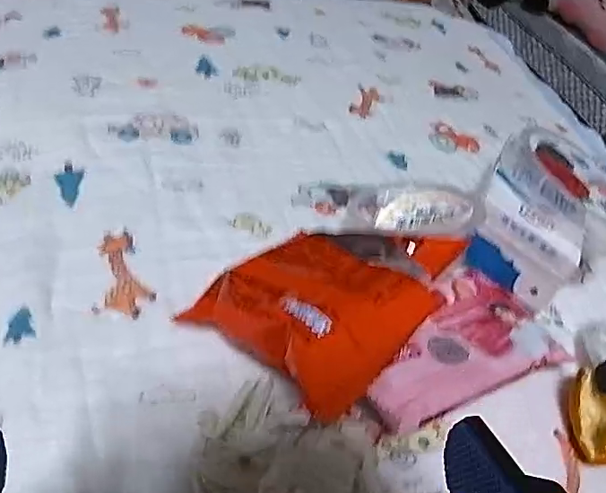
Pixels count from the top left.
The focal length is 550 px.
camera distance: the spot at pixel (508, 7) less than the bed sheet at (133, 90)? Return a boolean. false
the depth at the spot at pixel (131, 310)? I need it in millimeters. Estimated at 234 millimeters.
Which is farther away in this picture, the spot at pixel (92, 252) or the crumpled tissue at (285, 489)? The spot at pixel (92, 252) sits farther back.
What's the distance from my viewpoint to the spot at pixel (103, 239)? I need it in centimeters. Estimated at 25.7 centimeters.
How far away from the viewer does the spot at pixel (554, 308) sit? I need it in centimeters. Estimated at 30.2 centimeters.
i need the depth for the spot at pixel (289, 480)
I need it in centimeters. 15.5 centimeters.
